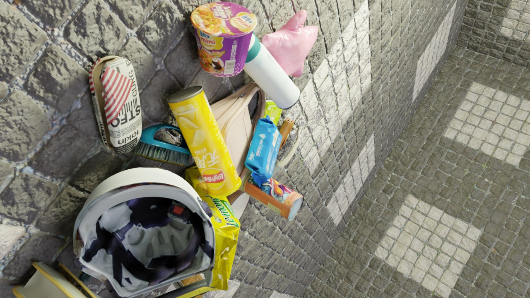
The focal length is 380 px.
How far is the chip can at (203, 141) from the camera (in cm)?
72.7
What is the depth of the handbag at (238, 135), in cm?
88.3
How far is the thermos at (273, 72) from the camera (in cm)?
82.9
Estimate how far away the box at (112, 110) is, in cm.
58.6
